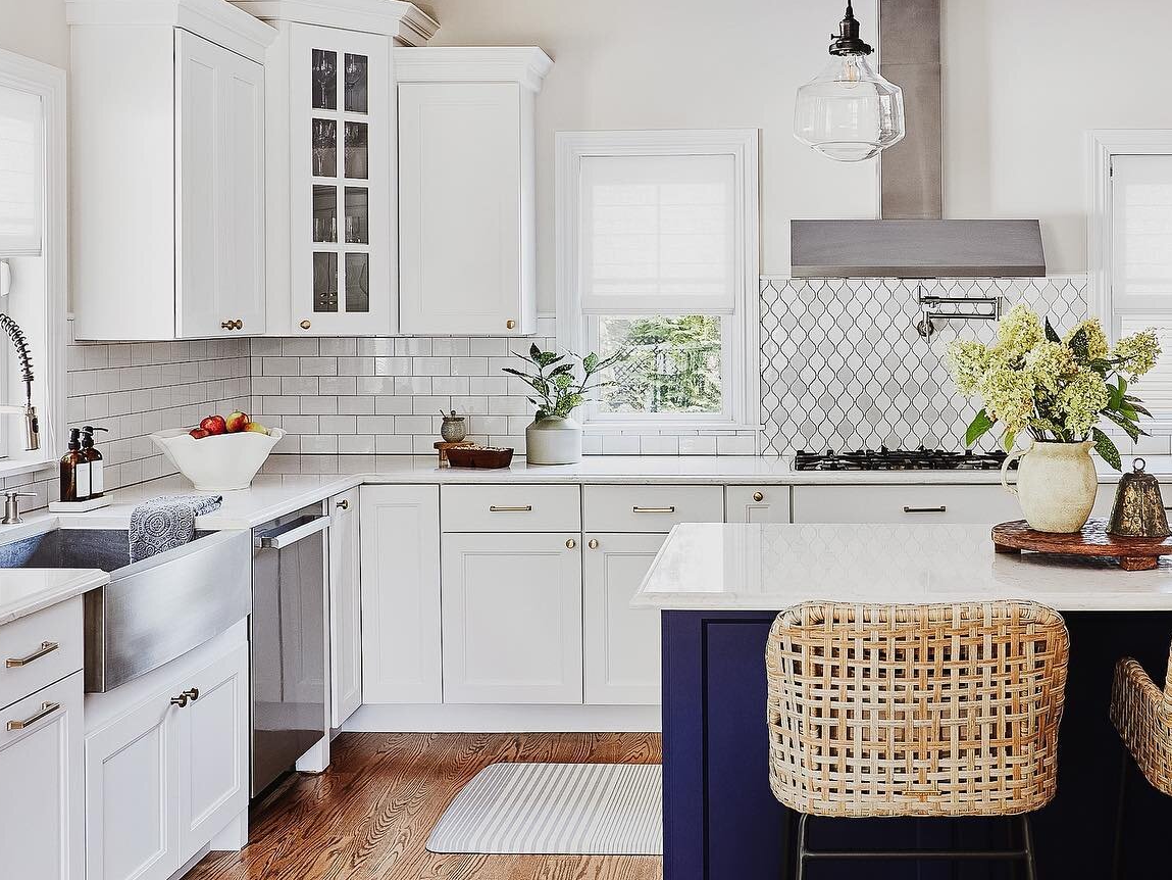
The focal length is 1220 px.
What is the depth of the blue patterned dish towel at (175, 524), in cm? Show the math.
Endpoints: (128, 537), (221, 502)
Actual size ~ 25.3 cm
Size in pixels = sqrt((221 - 128)**2 + (537 - 502)**2) = 99 px
Distance from the camera = focal length * actual size / size in pixels = 1220 * 25.3 / 99 = 311.8 cm
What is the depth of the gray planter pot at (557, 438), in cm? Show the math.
Endpoints: (525, 441), (582, 441)
Actual size ~ 20.7 cm
Size in pixels = 582 - 525 = 57 px
Distance from the camera = focal length * actual size / size in pixels = 1220 * 20.7 / 57 = 443.1 cm
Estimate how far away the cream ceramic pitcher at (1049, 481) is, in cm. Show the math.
Endpoints: (1001, 481), (1097, 481)
Actual size ~ 20.7 cm
Size in pixels = 1097 - 1001 = 96 px
Distance from the camera = focal length * actual size / size in pixels = 1220 * 20.7 / 96 = 263.1 cm
